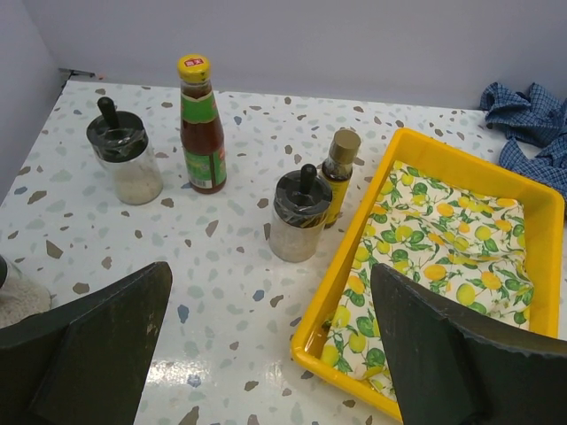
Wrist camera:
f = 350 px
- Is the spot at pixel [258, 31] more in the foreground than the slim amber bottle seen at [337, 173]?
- no
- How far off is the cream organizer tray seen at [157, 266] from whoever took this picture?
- not in view
